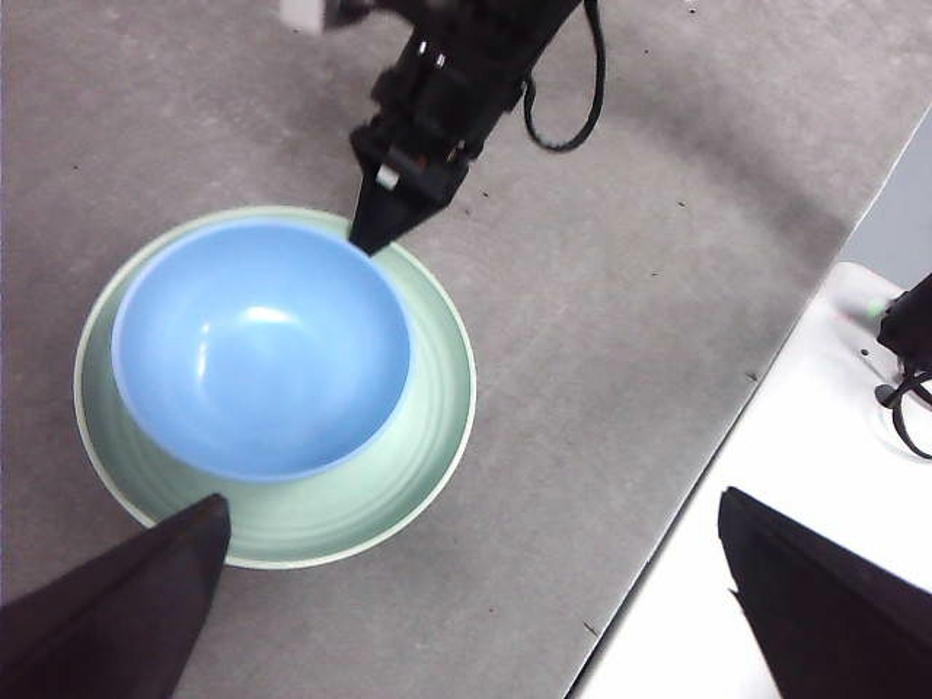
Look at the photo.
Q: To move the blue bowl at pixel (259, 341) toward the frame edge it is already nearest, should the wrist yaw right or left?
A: right
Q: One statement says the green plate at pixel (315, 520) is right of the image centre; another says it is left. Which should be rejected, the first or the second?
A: the first
